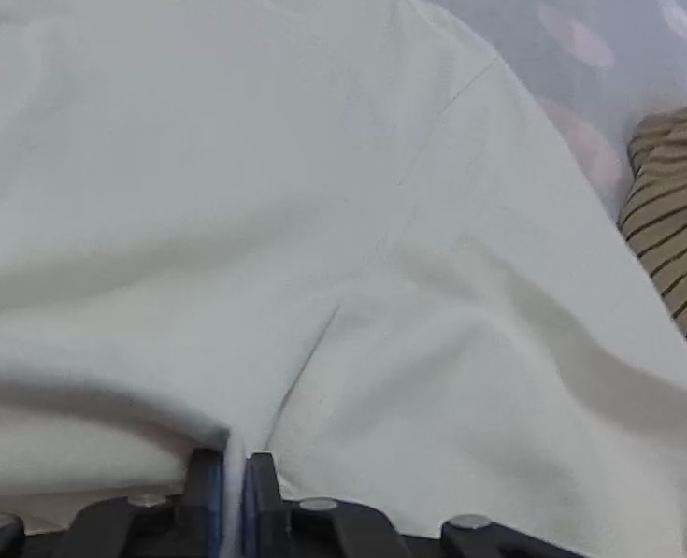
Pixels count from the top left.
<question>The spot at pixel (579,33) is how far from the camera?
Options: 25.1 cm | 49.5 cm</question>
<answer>49.5 cm</answer>
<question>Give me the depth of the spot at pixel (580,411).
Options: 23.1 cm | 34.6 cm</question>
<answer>23.1 cm</answer>
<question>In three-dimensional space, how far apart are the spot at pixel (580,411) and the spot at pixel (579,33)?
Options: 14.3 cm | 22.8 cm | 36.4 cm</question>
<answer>36.4 cm</answer>
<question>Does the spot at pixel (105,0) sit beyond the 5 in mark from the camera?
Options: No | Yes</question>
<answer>Yes</answer>
